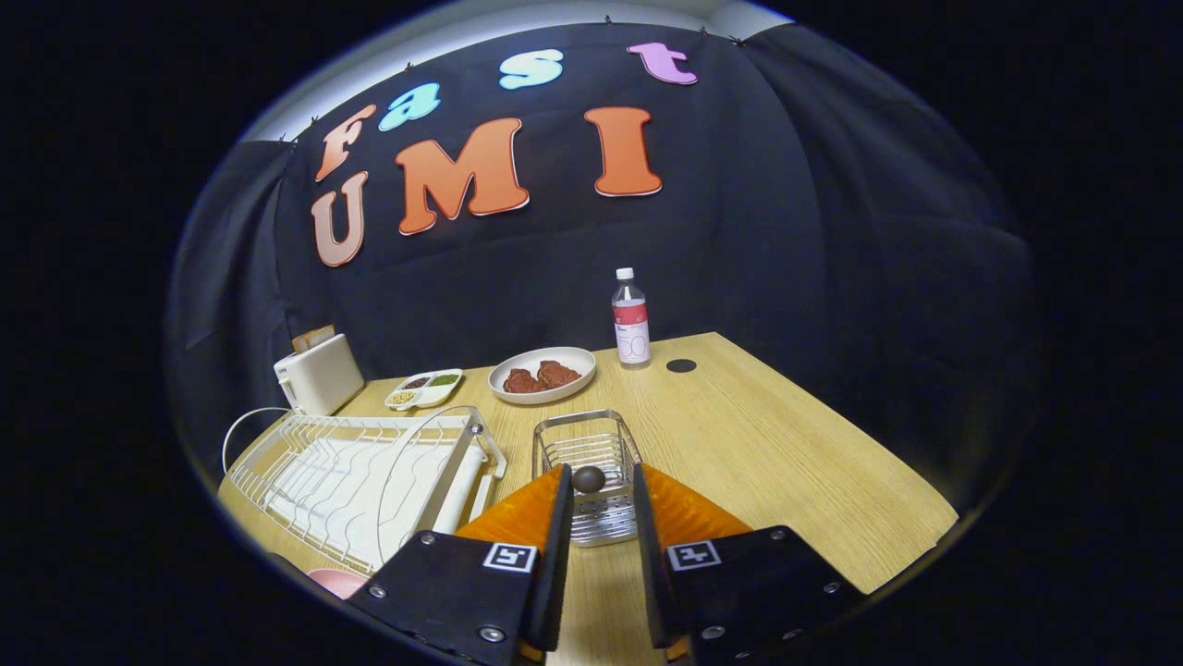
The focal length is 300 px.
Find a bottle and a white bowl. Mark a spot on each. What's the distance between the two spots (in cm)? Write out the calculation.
Bottle: at (630, 313), depth ≈ 48.7 cm
White bowl: at (573, 357), depth ≈ 56.6 cm
Difference across the image ≈ 13.2 cm
Depth difference = 56.6 - 48.7 = 7.9 cm
Distance = √(difference across the image² + depth difference²) = √(13.2² + 7.9²) = 15.4 cm
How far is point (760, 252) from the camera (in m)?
0.641
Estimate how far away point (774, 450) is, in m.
0.261
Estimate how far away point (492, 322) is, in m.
0.668
